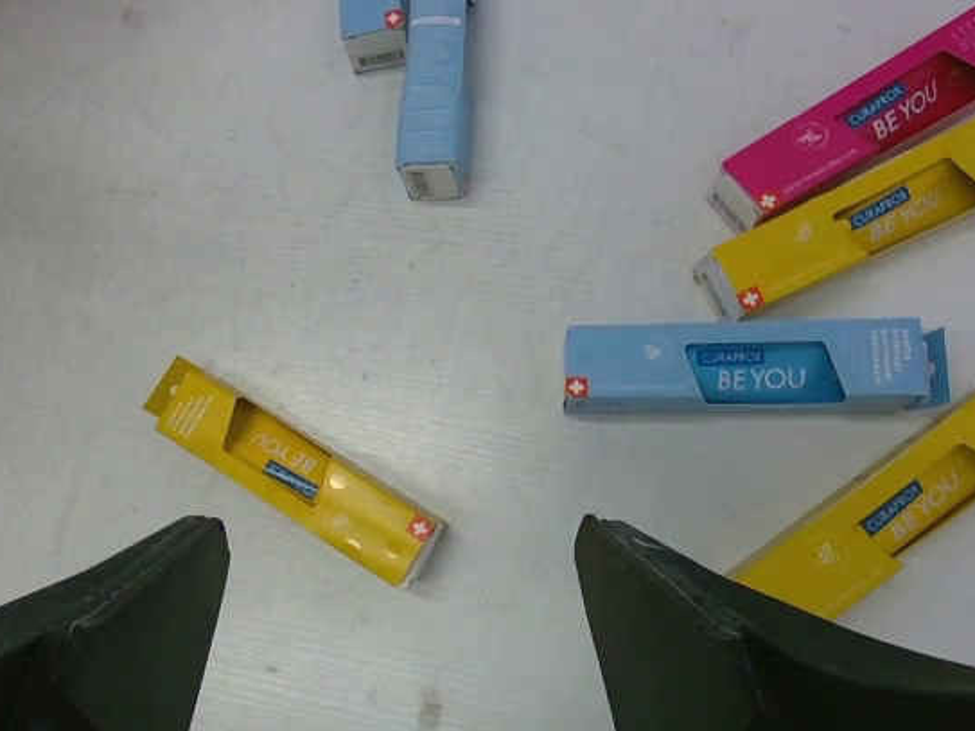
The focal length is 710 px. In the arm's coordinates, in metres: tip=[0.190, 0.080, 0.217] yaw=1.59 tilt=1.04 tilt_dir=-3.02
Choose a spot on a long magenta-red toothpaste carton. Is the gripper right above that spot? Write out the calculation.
Long magenta-red toothpaste carton: at (914, 94)
Where the gripper would land: (471, 534)
Offset right in the image: about 0.220 m
Offset up in the image: about 0.209 m
Image right, in the arm's axes = (cos(yaw), sin(yaw)) = (cos(1.59), sin(1.59)) = (-0.019, 1.000)
Image up, in the arm's axes = (-sin(yaw), cos(yaw)) = (-1.000, -0.019)
Move = offset right * image right + offset up * image up = 0.220 * (-0.019, 1.000) + 0.209 * (-1.000, -0.019) = (-0.213, 0.216) m
Target = tip + move = (0.190, 0.080) + (-0.213, 0.216) = (-0.023, 0.296) m
Length of the move = sqrt((-0.213)^2 + 0.216^2) = 0.303 m
Lined up (within 0.02 m)? 0.303 >= 0.02, so no
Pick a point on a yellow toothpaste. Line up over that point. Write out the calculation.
Yellow toothpaste: at (360, 516)
Where the gripper would land: (471, 534)
Offset right in the image: about -0.051 m
Offset up in the image: about 0.009 m
Image right, in the arm's axes = (cos(yaw), sin(yaw)) = (cos(1.59), sin(1.59)) = (-0.019, 1.000)
Image up, in the arm's axes = (-sin(yaw), cos(yaw)) = (-1.000, -0.019)
Move = offset right * image right + offset up * image up = -0.051 * (-0.019, 1.000) + 0.009 * (-1.000, -0.019) = (-0.008, -0.051) m
Target = tip + move = (0.190, 0.080) + (-0.008, -0.051) = (0.182, 0.029) m
Length of the move = sqrt((-0.008)^2 + (-0.051)^2) = 0.052 m
Already lined up (within 0.02 m)? 0.052 >= 0.02, so no
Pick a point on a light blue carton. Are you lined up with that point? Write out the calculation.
Light blue carton: at (839, 367)
Where the gripper would land: (471, 534)
Offset right in the image: about 0.170 m
Offset up in the image: about 0.074 m
Image right, in the arm's axes = (cos(yaw), sin(yaw)) = (cos(1.59), sin(1.59)) = (-0.019, 1.000)
Image up, in the arm's axes = (-sin(yaw), cos(yaw)) = (-1.000, -0.019)
Move = offset right * image right + offset up * image up = 0.170 * (-0.019, 1.000) + 0.074 * (-1.000, -0.019) = (-0.077, 0.169) m
Target = tip + move = (0.190, 0.080) + (-0.077, 0.169) = (0.113, 0.249) m
Length of the move = sqrt((-0.077)^2 + 0.169^2) = 0.186 m
Lined up (within 0.02 m)? 0.186 >= 0.02, so no
